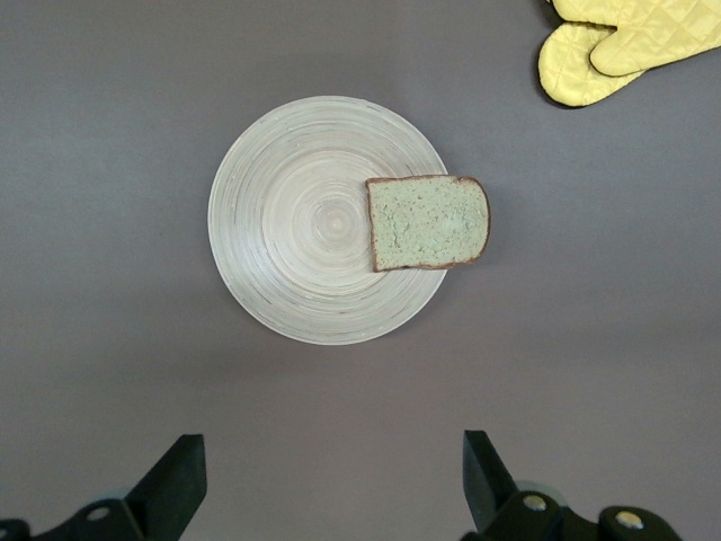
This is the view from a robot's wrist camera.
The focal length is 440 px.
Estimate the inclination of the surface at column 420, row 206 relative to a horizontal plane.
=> 18°
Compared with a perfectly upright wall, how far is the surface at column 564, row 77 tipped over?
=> 87°
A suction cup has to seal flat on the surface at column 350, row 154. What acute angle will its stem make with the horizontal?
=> 72°
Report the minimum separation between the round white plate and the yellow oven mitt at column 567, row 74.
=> 151 mm
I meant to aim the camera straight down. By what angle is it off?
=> 8°
